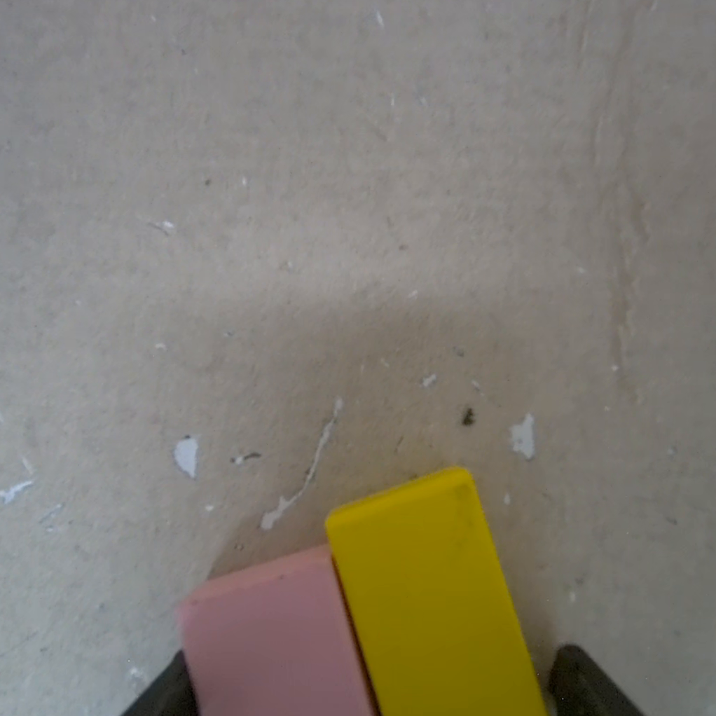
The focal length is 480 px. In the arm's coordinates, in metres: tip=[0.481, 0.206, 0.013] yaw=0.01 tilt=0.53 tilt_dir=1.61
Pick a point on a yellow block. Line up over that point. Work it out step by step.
Yellow block: at (412, 549)
Spot straight below the gripper: (371, 679)
Gap right in the picture ≈ 0.007 m
Gap up in the picture ≈ 0.026 m
Picture right, in the arm's axes = (cos(yaw), sin(yaw)) = (cos(0.01), sin(0.01)) = (1.000, 0.010)
Picture up, in the arm's axes = (-sin(yaw), cos(yaw)) = (-0.010, 1.000)
Move = gap right × picture right + gap up × picture up = 0.007 × (1.000, 0.010) + 0.026 × (-0.010, 1.000) = (0.007, 0.026) m
Target = tip + move = (0.481, 0.206) + (0.007, 0.026) = (0.488, 0.232) m
Length of the move = √(0.007² + 0.026²) = 0.027 m
Lined up already (within 0.02 m)? 0.027 ≥ 0.02, so no
